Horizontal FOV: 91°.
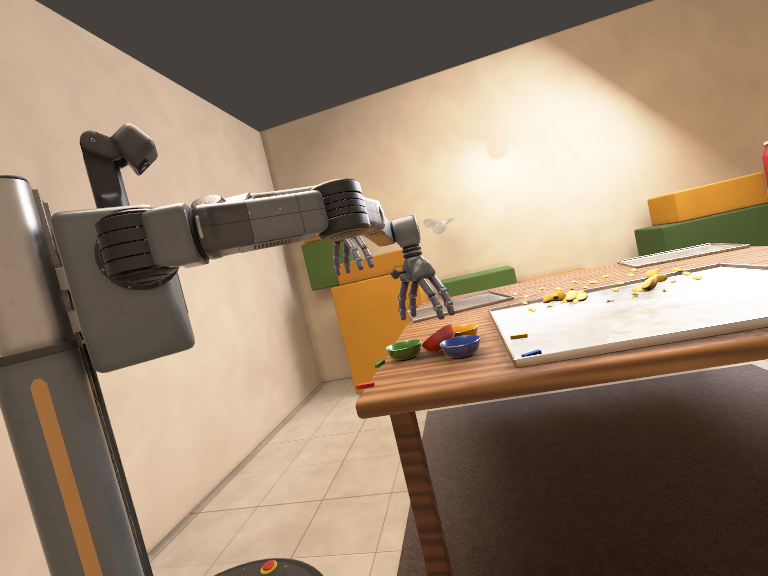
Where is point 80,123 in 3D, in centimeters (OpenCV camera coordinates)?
(-147.3, -79.8, 183.8)

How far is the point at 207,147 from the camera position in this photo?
9.257 feet

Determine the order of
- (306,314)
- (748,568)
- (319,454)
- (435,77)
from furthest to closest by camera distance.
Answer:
(306,314) > (435,77) > (319,454) > (748,568)

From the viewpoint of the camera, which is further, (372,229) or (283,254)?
(283,254)

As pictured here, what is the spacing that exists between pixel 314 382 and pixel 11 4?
313.8 centimetres

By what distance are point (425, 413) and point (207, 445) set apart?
135.1 cm

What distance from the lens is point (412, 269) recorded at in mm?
1124

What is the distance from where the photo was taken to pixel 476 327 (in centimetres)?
125.5

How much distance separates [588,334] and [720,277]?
27.59 inches

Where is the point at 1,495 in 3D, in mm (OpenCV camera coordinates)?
(-1270, 689, 1258)

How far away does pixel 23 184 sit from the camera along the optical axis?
67.8cm

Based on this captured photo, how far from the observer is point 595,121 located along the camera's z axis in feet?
10.40

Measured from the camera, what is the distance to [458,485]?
1.68 metres

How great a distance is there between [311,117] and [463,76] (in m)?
1.44

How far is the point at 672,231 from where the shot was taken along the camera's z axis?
2.68 meters

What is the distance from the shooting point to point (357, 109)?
11.591 ft

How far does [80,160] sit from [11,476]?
1356 millimetres

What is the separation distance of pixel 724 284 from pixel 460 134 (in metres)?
2.60

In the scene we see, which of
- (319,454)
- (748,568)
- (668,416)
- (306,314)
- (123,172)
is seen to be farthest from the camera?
(306,314)

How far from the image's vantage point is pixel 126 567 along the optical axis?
2.287 ft

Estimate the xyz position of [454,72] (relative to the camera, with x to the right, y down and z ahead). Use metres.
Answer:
(0.622, -1.900, 3.340)

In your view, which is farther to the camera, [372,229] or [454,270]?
[454,270]

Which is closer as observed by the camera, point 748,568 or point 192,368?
point 748,568
